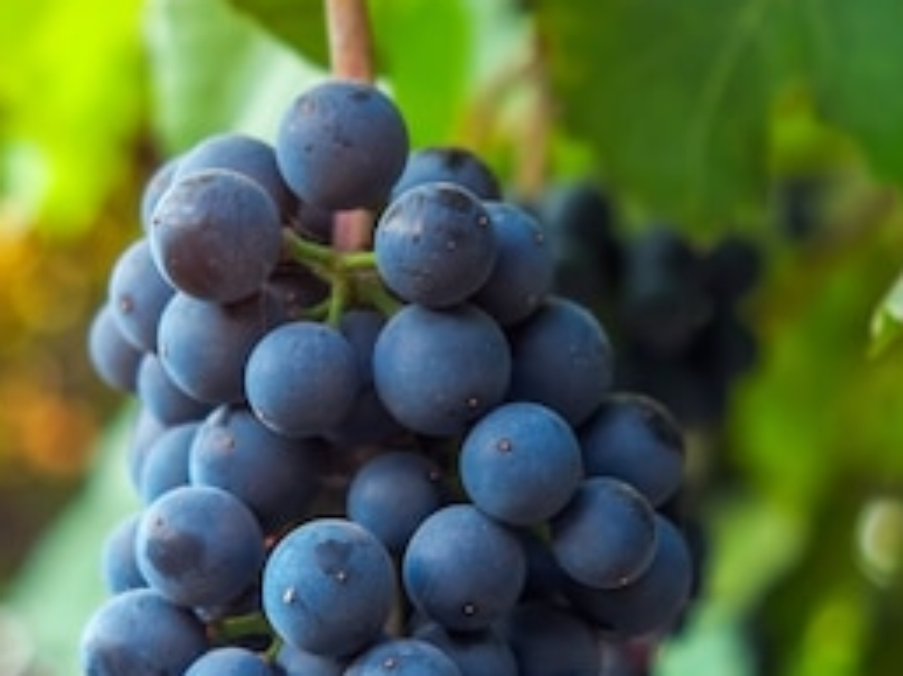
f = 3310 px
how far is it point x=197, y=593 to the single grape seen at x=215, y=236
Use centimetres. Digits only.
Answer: 4
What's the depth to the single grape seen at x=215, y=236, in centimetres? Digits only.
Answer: 37
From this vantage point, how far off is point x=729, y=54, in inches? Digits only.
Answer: 19
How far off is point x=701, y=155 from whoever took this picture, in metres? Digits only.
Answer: 0.50
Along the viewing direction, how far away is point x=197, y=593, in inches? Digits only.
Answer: 15
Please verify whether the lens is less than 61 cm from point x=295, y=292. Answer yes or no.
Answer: Yes
